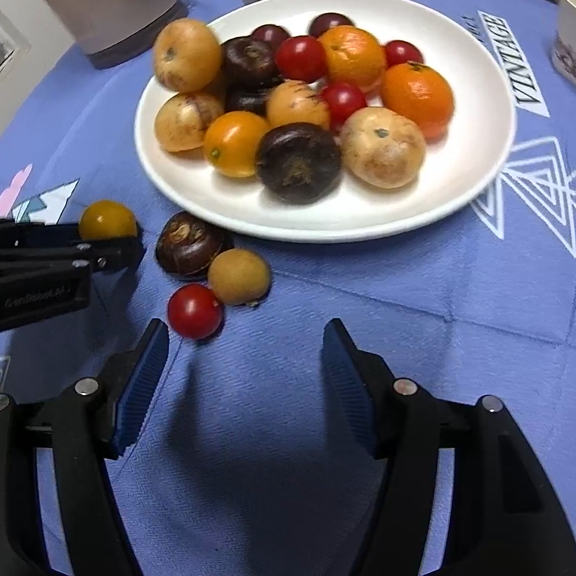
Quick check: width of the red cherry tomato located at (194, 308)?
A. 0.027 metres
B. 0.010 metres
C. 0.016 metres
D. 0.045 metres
A
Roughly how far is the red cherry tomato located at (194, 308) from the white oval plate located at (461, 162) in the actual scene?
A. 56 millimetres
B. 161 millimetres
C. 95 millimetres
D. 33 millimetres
B
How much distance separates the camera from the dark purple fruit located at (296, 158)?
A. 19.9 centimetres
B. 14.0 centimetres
B
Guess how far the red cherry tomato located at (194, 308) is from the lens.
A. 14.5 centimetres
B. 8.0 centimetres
A
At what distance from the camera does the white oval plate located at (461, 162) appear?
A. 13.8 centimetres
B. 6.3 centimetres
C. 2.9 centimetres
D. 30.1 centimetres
A
